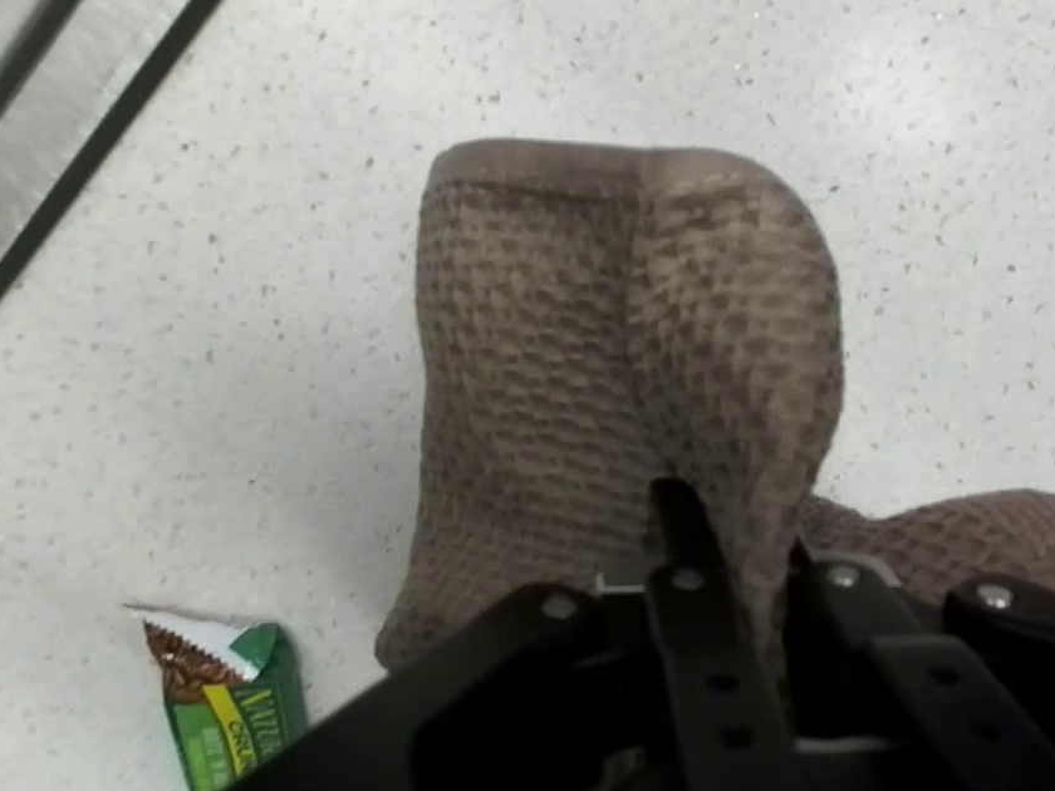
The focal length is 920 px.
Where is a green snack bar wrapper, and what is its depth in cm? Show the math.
Location: (229, 667)
Endpoints: (165, 705), (295, 662)
Apparent size = sqrt((295 - 165)^2 + (705 - 662)^2) = 137 px
True size ≈ 4.5 cm
Distance from the camera = focal length * true size / apparent size = 920 * 4.5 / 137 = 30.2 cm
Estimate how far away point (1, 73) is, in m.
0.264
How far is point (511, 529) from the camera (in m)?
0.178
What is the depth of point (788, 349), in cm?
14.0
